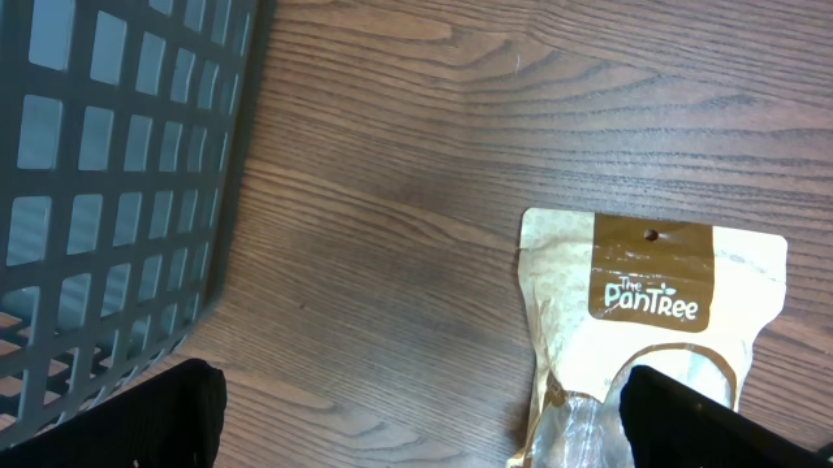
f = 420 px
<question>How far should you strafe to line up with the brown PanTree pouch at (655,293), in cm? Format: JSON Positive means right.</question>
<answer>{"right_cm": 13.9}</answer>
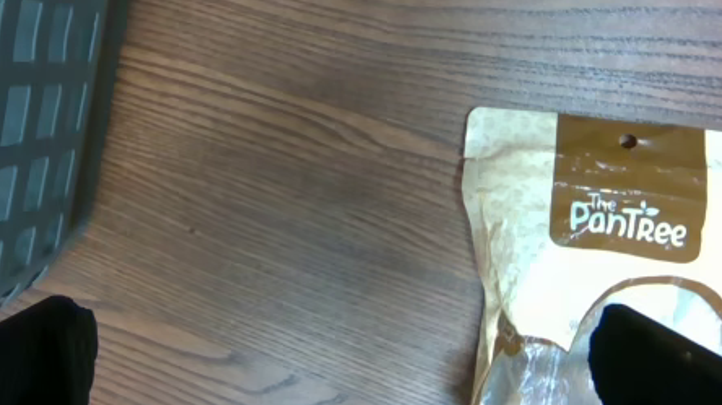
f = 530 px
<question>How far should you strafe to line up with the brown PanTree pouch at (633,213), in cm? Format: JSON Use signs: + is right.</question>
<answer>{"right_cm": 13.9}</answer>
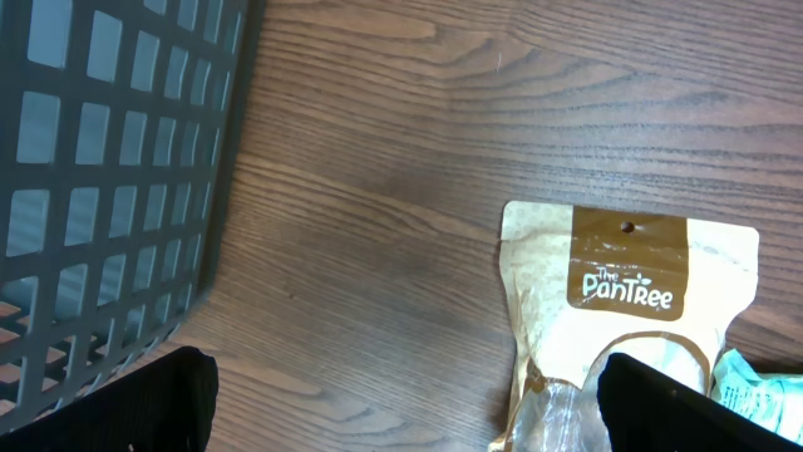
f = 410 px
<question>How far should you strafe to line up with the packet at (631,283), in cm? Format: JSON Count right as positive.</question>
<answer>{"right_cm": 13.9}</answer>
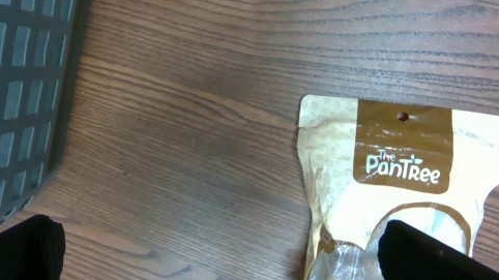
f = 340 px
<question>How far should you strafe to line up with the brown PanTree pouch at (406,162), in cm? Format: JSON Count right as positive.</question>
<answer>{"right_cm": 13.9}</answer>
